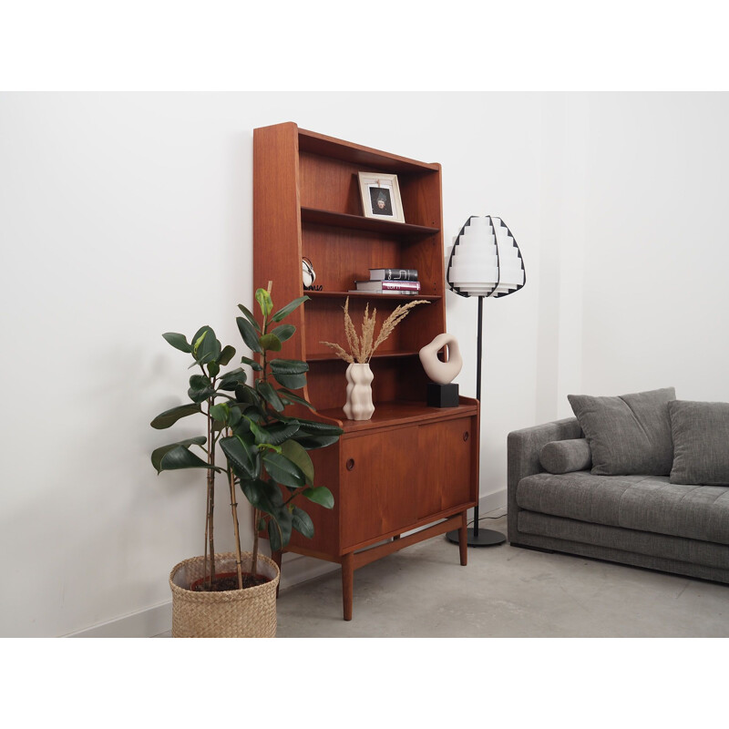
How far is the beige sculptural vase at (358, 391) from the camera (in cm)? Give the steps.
Opposite edges: (361, 362), (357, 421)
Real span ≈ 26.4 cm
Apparent span = sqrt((361 - 357)^2 + (421 - 362)^2) = 59 px
Focal length ≈ 730 px
Distance from the camera = focal length * real span / apparent span = 730 * 26.4 / 59 = 326.6 cm
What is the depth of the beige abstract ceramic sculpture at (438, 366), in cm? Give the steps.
Opposite edges: (442, 333), (442, 384)
Real span ≈ 26.9 cm
Apparent span = 384 - 333 = 51 px
Distance from the camera = focal length * real span / apparent span = 730 * 26.9 / 51 = 385.0 cm
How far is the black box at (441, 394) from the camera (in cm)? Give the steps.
Opposite edges: (427, 395), (459, 395)
Real span ≈ 16.8 cm
Apparent span = 459 - 427 = 32 px
Distance from the camera = focal length * real span / apparent span = 730 * 16.8 / 32 = 383.2 cm
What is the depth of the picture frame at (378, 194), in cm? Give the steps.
Opposite edges: (381, 173), (381, 220)
Real span ≈ 24.0 cm
Apparent span = 220 - 173 = 47 px
Distance from the camera = focal length * real span / apparent span = 730 * 24.0 / 47 = 372.8 cm
